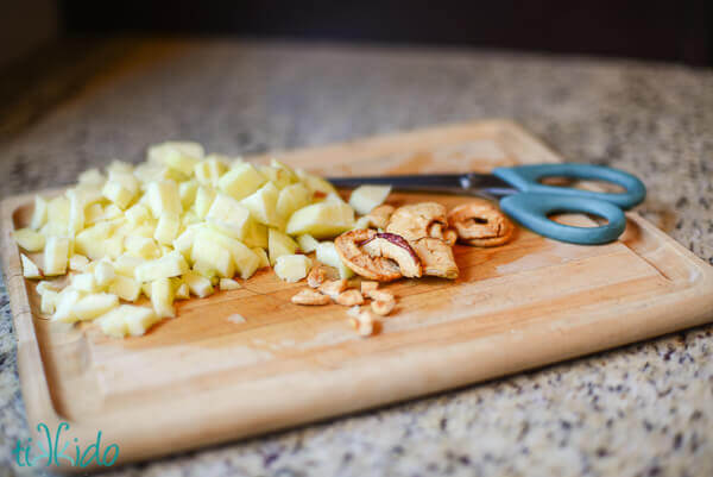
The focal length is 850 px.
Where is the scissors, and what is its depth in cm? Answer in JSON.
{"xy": [534, 196], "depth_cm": 48.1}
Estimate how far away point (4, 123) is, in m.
0.66
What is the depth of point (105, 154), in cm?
62.2
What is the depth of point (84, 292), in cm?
41.5
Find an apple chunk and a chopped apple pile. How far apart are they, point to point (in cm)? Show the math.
Apple chunk: at (321, 220), depth ≈ 45.6 cm
Chopped apple pile: at (178, 234), depth ≈ 44.9 cm
Offset across the image ≈ 7.6 cm
Depth offset = 45.6 - 44.9 = 0.7 cm
Distance = √(offset across the image² + depth offset²) = √(7.6² + 0.7²) = 7.6 cm
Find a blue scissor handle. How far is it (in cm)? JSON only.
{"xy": [575, 171], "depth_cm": 51.2}
